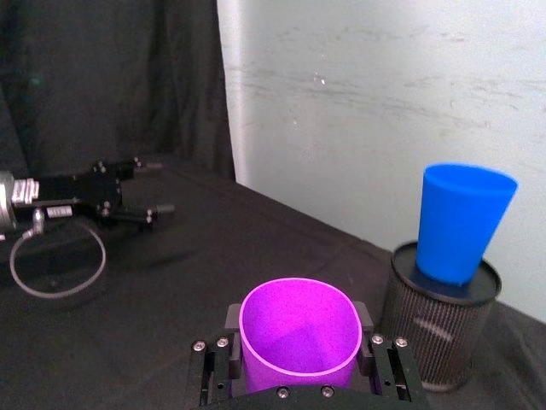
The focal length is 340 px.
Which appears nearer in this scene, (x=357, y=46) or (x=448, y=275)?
(x=448, y=275)

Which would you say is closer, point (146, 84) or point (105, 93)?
point (105, 93)

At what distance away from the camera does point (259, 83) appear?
3.213 ft

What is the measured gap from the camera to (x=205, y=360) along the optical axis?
0.133 m

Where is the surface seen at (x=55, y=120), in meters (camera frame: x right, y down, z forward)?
(-0.489, -0.193, 0.752)

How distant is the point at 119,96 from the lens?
0.808 m

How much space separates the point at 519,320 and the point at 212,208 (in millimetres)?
454

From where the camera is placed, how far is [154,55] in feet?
2.729

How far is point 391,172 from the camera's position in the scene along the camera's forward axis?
765 mm

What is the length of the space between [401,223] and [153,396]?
2.174 feet

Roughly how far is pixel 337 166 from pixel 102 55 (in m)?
0.615

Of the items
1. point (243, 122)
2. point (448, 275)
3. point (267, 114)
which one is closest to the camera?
point (448, 275)

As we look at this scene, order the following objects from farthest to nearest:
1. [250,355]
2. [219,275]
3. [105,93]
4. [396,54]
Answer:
[105,93], [396,54], [219,275], [250,355]

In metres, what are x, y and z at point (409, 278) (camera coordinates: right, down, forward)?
(0.110, 0.058, 0.268)

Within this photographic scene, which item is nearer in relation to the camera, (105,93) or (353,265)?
(353,265)

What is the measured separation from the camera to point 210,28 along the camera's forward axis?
0.884m

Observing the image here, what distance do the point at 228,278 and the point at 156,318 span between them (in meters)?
0.097

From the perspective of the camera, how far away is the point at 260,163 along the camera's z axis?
3.569ft

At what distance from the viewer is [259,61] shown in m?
0.953

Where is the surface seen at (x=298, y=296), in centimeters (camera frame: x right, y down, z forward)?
(1.3, 4.5, 16.5)

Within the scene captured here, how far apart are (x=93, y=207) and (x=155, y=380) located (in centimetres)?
17.9

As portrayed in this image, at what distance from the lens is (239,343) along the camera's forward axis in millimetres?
141

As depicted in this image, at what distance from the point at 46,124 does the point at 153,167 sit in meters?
0.504
